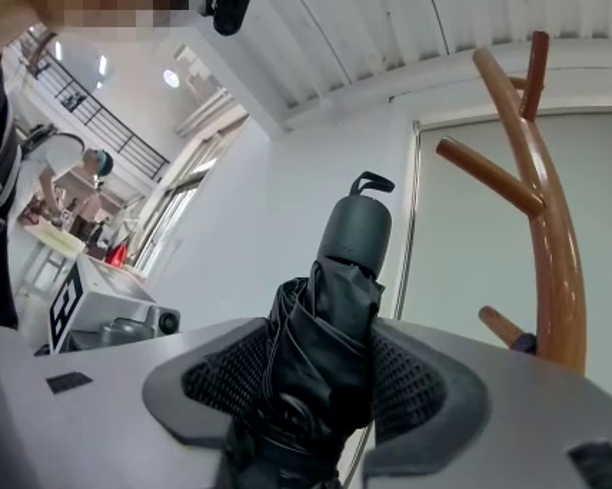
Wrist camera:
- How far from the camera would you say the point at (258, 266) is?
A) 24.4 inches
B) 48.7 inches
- B) 48.7 inches
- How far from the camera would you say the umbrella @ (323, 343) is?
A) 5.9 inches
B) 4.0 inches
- B) 4.0 inches
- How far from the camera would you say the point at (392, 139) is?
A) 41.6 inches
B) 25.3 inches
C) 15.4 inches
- A) 41.6 inches
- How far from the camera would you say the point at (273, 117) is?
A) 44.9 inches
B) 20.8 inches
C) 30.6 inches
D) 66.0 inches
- D) 66.0 inches
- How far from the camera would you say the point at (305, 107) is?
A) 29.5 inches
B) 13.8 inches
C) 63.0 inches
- C) 63.0 inches
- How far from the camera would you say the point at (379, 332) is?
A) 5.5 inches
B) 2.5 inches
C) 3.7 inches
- C) 3.7 inches
